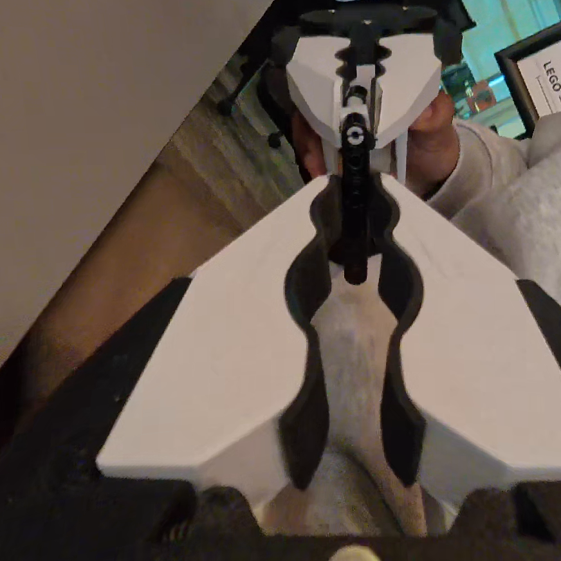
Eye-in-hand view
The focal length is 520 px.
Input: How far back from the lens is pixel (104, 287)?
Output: 167mm
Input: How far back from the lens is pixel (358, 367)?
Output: 215mm
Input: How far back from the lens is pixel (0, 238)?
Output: 133mm
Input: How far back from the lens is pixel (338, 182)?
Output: 130mm
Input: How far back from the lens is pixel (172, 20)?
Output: 266mm
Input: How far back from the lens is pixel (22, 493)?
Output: 70mm
